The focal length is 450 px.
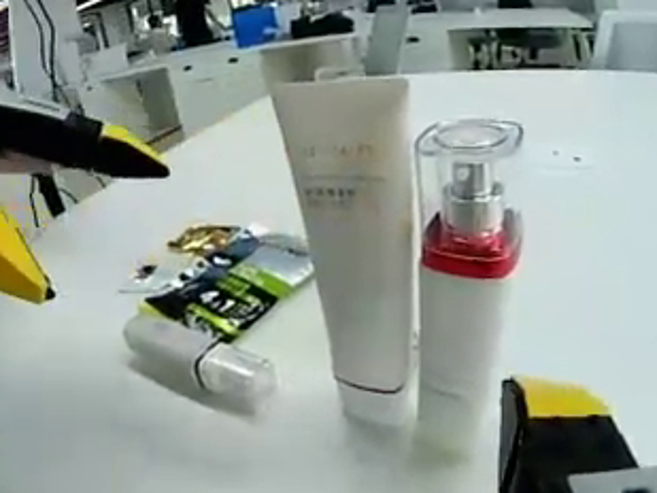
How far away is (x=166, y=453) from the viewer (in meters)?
0.244

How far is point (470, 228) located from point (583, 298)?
0.698 feet

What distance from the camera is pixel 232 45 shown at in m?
2.877

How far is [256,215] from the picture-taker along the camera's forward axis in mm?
521

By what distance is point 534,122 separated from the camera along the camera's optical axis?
2.117 ft

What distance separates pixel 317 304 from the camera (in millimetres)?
359

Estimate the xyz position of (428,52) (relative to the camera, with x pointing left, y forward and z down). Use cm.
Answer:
(-57.0, 221.1, -101.3)

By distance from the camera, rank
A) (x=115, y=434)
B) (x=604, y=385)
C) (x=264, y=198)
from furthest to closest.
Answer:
(x=264, y=198), (x=115, y=434), (x=604, y=385)

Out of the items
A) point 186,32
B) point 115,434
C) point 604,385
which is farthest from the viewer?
point 186,32

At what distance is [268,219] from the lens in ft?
1.663

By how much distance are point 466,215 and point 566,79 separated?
36.06 inches

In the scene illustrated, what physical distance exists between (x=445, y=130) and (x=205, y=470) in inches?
8.61

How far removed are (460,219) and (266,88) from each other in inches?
107.62

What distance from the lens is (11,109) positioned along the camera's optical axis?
0.619ft

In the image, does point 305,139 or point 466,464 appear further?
point 466,464

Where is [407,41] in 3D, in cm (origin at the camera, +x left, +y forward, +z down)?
(-45.9, 221.2, -107.5)

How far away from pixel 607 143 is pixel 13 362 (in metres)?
0.749

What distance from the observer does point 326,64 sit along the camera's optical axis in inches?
109.95

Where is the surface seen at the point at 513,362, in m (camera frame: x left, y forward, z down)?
(-0.124, 0.272, 0.077)

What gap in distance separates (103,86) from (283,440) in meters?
3.804

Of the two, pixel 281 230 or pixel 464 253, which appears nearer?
pixel 464 253

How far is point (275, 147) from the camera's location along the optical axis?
0.730 m

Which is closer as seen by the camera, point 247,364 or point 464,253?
point 464,253
